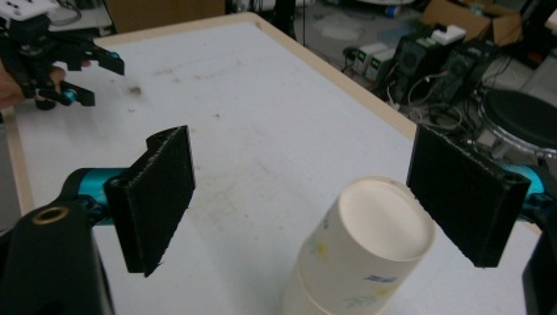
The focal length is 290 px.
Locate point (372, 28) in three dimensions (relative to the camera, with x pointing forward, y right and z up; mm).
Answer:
(2436, 816, 1118)

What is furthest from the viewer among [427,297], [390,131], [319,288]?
[390,131]

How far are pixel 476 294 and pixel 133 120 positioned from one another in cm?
49.2

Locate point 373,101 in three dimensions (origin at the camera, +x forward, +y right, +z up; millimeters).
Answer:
(552, 187, 110)

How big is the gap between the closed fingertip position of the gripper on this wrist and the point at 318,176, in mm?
293

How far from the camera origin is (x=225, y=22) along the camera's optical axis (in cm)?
71.1

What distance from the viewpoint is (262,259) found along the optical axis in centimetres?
31.2

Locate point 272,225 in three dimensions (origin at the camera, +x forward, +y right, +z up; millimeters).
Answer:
(343, -6, -81)

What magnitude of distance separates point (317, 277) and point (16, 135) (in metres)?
0.465

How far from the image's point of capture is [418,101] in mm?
1651

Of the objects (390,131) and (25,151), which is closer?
(25,151)

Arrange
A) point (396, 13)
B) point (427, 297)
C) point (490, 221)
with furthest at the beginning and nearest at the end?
point (396, 13) > point (427, 297) > point (490, 221)

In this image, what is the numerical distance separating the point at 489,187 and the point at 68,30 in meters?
2.125

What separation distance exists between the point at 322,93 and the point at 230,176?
0.848 ft

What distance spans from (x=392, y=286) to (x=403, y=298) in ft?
0.525

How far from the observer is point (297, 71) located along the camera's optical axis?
0.582 m

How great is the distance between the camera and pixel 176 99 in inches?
19.14

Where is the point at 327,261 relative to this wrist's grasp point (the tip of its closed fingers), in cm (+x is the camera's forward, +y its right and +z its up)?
(4.9, 1.9, -5.0)

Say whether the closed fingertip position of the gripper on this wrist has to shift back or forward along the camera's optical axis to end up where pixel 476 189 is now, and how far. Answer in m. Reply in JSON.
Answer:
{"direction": "back", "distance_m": 0.038}

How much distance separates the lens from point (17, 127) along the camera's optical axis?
1.346 ft

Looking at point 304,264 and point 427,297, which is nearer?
point 304,264

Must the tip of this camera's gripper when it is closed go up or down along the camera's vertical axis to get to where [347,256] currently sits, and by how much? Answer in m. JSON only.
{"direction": "down", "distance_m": 0.042}

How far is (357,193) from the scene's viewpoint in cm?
15.7

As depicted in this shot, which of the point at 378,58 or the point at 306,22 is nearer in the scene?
the point at 378,58

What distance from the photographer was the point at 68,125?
422 millimetres

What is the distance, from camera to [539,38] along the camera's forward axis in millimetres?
2005

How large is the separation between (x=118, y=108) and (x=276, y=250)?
34.3 centimetres
